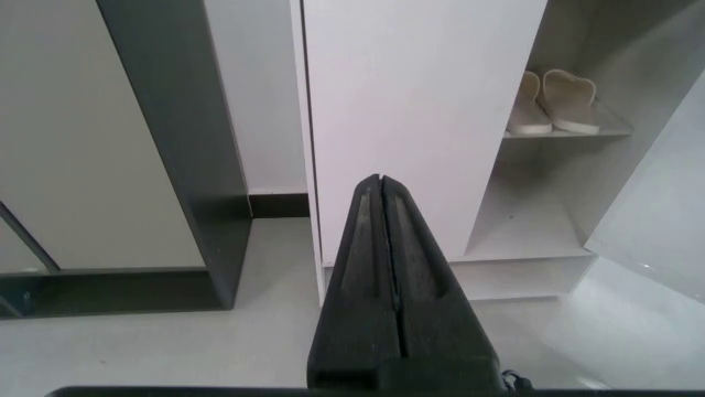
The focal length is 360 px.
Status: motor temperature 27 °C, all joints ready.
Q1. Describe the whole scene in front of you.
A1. You are facing a white cabinet on a pale floor, with its right side open and a pair of light slippers on a shelf inside. To the left stands another piece of furniture with pale panels and a dark grey frame. Your black gripper fingers are closed together in the foreground.

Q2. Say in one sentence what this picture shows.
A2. Your closed black gripper points toward a white cabinet with one door open, showing a pair of pale slippers on a shelf.

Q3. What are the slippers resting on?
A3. A shelf inside the white cabinet

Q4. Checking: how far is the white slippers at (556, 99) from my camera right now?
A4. The white slippers at (556, 99) sits about 56.1 centimetres away.

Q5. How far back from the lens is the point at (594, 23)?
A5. I'd estimate 60.6 centimetres.

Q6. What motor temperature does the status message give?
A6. 27 °C

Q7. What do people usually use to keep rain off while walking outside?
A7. An umbrella

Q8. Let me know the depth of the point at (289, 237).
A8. Roughly 82.6 centimetres from the viewpoint.

